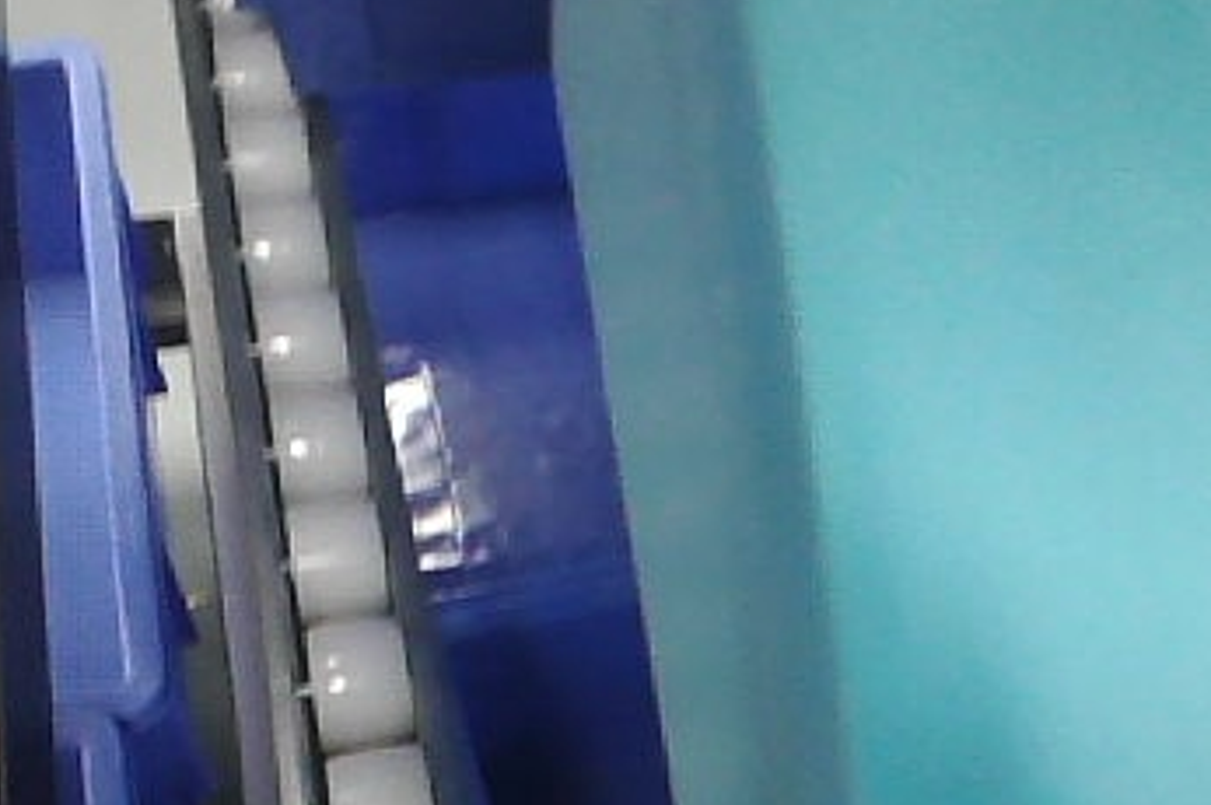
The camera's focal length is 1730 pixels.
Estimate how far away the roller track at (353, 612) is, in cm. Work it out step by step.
True size ≈ 3.4 cm
Edge pixels: (266, 624), (401, 607)
Apparent size = √((401 − 266)² + (624 − 607)²) = 136 px
Distance = focal length × true size / apparent size = 1730 × 3.4 / 136 = 43.2 cm
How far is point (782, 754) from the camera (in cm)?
13.2
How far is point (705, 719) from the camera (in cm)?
16.4
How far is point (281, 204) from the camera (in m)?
0.508
